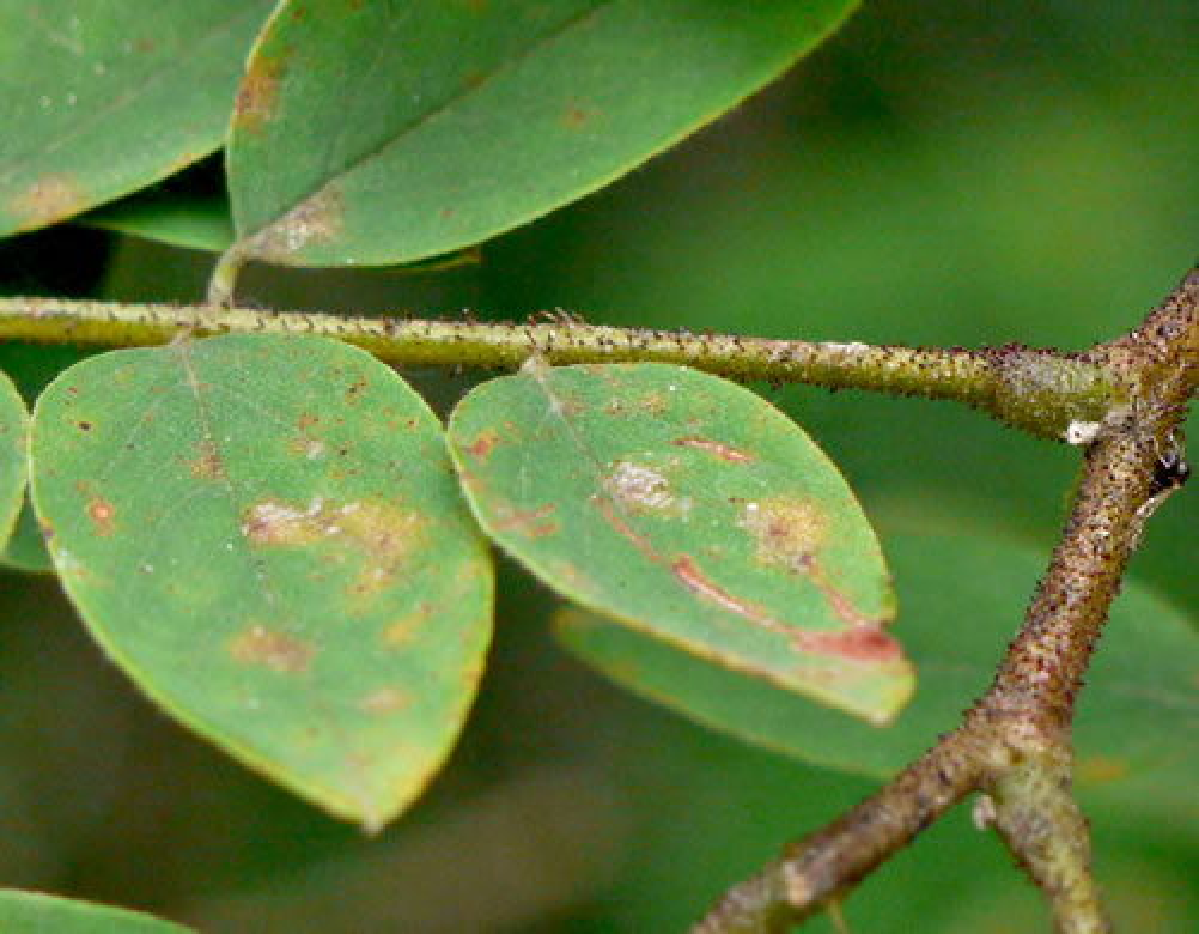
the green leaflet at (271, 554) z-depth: 5.5 inches.
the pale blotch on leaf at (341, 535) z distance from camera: 5.5 inches.
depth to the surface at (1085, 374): 6.2 inches.
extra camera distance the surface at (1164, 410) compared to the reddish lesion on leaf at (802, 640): 1.0 inches.
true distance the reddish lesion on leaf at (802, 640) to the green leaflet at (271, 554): 1.3 inches.
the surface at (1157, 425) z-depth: 6.1 inches.
